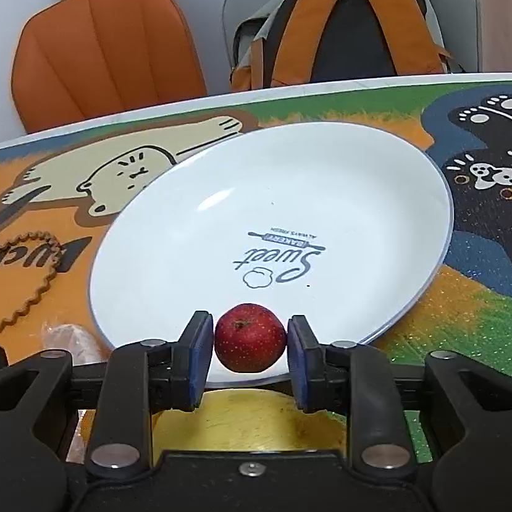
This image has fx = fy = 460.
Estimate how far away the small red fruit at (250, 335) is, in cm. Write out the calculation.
Physical size: about 2.0 cm
Opposite edges: (250, 303), (250, 372)
Size in the image = 372 - 303 = 69 px
Distance = focal length * physical size / size in the image = 460 * 2.0 / 69 = 13.3 cm
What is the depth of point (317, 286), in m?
0.245
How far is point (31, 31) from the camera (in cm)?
102.0
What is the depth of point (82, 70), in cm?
105.8
